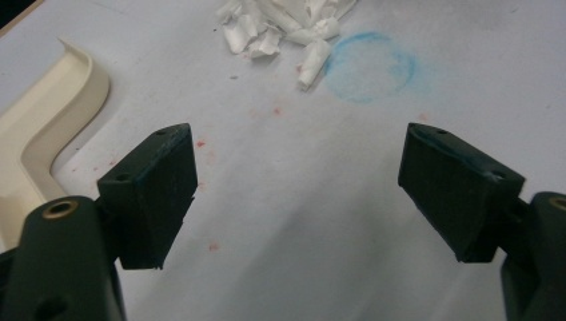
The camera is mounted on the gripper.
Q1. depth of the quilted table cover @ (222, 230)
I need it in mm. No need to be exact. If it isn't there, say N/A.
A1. N/A

